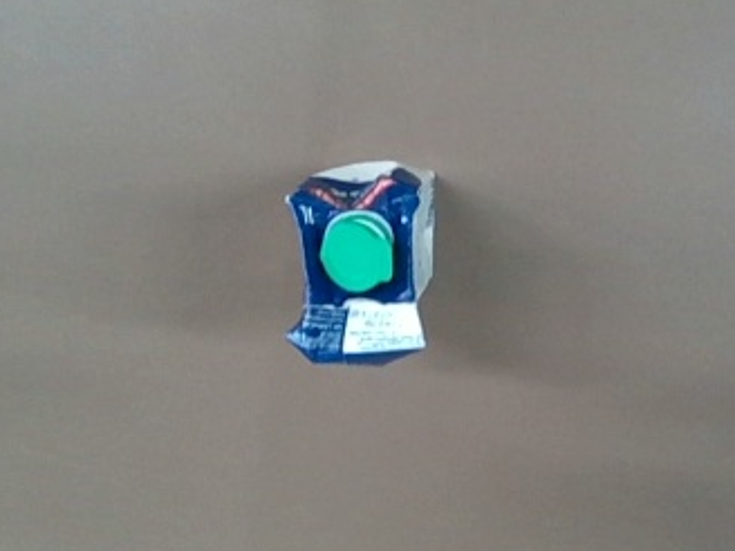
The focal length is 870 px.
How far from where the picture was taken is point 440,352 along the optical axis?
0.588 m

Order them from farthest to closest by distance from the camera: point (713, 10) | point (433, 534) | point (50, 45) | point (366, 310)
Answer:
point (433, 534), point (50, 45), point (713, 10), point (366, 310)

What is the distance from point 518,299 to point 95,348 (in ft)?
0.952

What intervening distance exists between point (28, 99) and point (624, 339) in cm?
42.4

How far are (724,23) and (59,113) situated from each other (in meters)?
0.432

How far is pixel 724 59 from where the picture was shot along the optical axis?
539 millimetres

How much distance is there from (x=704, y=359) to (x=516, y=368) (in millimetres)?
128

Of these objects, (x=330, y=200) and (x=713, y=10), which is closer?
(x=330, y=200)

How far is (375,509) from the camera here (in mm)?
612

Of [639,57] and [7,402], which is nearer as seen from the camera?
[639,57]

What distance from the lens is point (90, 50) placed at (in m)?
0.568

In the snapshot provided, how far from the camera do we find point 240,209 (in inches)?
22.83

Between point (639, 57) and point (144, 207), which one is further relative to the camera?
point (144, 207)

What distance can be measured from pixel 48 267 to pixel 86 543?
7.92 inches

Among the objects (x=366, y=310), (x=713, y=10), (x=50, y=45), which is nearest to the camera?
(x=366, y=310)

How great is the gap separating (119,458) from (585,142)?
38.6cm

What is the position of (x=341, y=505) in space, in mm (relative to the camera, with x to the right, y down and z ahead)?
(-18, 162, 613)

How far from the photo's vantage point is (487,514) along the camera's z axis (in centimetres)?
60.7

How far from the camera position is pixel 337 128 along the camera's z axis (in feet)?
1.856

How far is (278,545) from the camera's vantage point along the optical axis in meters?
0.622

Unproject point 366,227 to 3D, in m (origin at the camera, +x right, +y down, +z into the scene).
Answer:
(0.000, -0.020, 0.370)

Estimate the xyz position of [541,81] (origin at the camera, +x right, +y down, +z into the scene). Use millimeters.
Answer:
(111, -124, 550)

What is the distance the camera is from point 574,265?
1.870 ft
